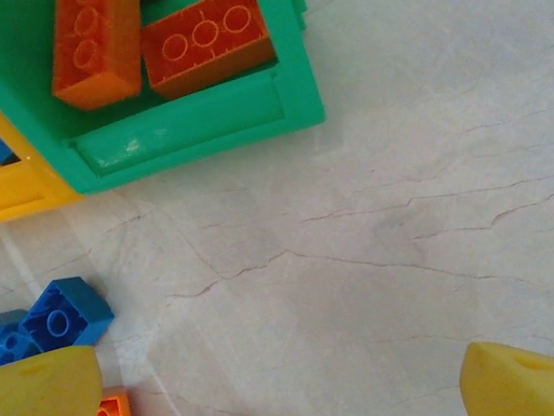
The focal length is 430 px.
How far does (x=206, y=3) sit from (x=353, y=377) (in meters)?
0.183

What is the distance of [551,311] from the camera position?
0.563ft

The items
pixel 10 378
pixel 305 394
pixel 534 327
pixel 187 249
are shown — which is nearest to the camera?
pixel 10 378

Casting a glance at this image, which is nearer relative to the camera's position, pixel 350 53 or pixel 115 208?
pixel 350 53

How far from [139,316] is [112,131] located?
0.100 metres

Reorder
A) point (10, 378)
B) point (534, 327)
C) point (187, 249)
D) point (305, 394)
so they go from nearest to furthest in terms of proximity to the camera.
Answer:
point (10, 378)
point (534, 327)
point (305, 394)
point (187, 249)

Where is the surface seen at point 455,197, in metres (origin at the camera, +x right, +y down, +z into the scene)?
(0.077, -0.005, 0.184)

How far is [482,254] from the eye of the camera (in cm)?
18.0

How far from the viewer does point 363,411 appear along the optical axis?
18.9 centimetres

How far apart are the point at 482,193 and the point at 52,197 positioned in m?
0.196

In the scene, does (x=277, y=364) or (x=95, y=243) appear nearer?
(x=277, y=364)

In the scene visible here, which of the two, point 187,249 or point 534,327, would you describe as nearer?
point 534,327

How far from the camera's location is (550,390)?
0.224 feet

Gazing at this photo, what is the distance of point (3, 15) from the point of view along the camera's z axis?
0.167 metres

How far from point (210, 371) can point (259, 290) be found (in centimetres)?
4.8

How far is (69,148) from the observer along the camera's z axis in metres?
0.178

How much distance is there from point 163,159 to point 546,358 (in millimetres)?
153

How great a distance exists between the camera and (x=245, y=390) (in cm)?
20.5

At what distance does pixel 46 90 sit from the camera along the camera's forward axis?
179 millimetres

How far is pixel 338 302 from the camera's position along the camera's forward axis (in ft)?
0.639

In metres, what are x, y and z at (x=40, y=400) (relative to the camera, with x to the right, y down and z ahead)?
(-0.040, 0.033, 0.071)

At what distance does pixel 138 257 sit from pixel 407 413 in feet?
0.493

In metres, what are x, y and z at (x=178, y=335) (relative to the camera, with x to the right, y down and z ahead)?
(-0.050, 0.065, 0.216)
